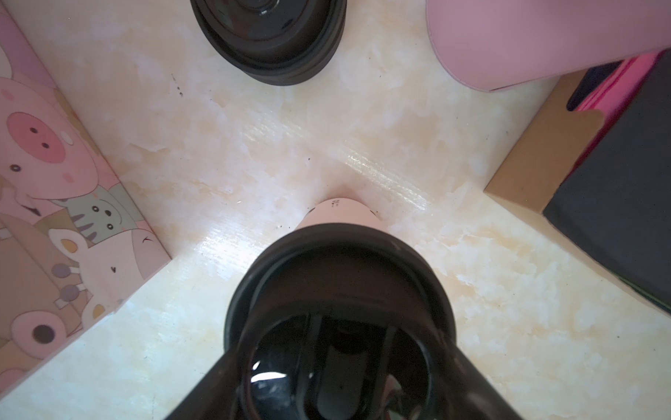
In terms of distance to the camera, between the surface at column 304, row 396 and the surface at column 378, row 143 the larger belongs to the surface at column 378, row 143.
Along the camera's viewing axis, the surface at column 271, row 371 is 8 cm out.
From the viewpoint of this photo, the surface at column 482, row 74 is 15 cm away.
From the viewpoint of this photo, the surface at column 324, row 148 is 19 cm away.
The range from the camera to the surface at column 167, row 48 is 17 cm.
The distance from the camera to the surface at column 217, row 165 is 19 cm.
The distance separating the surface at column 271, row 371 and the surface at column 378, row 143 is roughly 15 cm.
